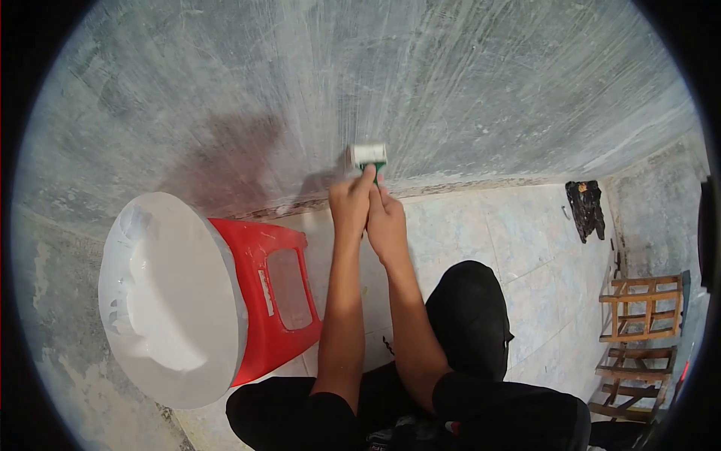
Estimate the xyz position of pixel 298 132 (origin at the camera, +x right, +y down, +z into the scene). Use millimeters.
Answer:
(-107, -165, 339)

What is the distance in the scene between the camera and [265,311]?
0.870 ft

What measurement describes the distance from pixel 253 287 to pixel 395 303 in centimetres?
22.1

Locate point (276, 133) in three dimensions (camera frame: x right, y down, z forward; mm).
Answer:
(-140, -159, 322)

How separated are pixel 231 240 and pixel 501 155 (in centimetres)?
68.1

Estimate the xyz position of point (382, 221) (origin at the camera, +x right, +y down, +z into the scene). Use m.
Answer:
(0.026, -0.019, 0.342)

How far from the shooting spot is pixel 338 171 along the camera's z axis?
1.687 ft

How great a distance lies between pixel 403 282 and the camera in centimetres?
34.5

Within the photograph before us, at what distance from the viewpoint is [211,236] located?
175 millimetres

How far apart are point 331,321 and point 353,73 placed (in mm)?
361

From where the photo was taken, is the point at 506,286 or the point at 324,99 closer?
the point at 324,99

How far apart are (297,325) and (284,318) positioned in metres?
0.048

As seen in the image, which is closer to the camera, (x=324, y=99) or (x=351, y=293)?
(x=324, y=99)

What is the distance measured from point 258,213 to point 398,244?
0.485 metres

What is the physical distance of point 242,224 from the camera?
0.299m

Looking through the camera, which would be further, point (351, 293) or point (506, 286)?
point (506, 286)

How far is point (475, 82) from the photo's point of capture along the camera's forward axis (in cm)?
26.8

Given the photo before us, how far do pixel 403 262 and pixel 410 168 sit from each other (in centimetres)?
30.9

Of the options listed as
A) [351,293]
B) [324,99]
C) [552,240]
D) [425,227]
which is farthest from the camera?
[552,240]

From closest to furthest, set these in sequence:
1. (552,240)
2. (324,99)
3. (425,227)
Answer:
(324,99) < (425,227) < (552,240)

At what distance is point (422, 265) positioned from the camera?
0.765m

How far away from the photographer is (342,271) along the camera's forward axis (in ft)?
1.163

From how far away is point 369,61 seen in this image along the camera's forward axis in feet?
0.731
